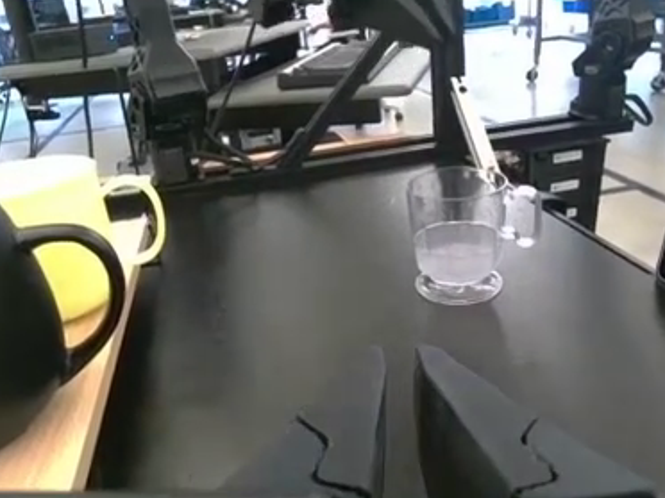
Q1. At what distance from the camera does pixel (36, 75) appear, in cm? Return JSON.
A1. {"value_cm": 112.8}

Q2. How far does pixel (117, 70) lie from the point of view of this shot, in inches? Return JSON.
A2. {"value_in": 43.4}

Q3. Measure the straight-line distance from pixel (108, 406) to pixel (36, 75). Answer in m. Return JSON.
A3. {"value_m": 0.967}

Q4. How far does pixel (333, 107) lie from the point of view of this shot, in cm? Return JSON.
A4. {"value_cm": 77.6}

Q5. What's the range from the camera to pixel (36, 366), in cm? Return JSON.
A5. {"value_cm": 27.3}

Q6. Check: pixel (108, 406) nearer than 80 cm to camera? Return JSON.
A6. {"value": true}

